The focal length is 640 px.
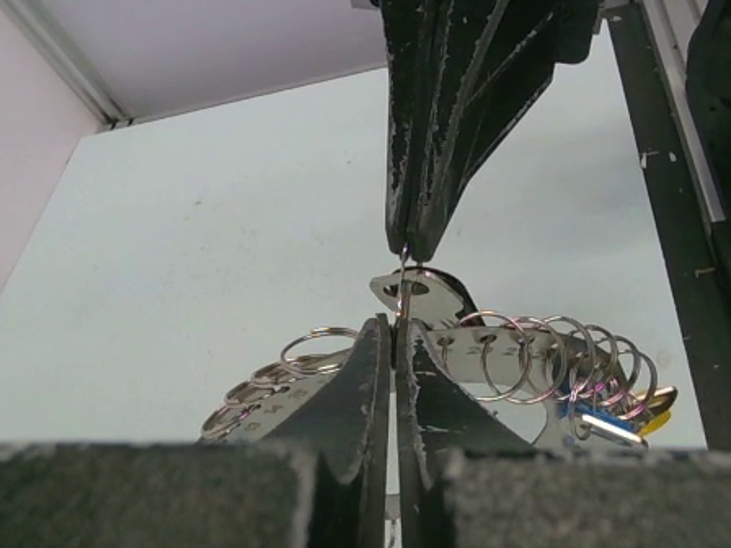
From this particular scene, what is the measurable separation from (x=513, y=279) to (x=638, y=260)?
0.325 ft

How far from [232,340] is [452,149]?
0.46 m

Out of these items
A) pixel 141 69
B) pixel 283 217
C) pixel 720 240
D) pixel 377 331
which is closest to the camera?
pixel 377 331

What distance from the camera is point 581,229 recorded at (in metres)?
0.52

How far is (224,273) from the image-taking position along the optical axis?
638 millimetres

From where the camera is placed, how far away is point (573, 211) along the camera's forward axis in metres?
0.54

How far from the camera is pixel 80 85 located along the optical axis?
860mm

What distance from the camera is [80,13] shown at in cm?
79.2

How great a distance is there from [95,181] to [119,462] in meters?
0.85

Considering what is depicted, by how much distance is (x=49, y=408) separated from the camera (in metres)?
0.62

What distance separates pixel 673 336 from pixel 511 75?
336mm

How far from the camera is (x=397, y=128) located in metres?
0.16

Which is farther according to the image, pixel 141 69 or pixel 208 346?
pixel 141 69

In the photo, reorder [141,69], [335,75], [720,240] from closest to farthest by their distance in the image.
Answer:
[720,240]
[335,75]
[141,69]

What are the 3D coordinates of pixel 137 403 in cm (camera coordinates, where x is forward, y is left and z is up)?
(58.3, 20.3, -11.6)

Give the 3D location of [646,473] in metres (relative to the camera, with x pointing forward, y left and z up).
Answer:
(0.034, -0.015, -0.011)

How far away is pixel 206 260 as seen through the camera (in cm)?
65.8

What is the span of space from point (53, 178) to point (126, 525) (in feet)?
2.92

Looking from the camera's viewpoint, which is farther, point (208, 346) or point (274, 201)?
point (274, 201)

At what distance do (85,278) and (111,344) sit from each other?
0.369 ft

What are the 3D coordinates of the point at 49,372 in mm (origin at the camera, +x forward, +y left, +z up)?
(645, 310, -97)

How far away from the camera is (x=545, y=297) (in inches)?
19.65

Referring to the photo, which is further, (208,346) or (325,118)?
(325,118)
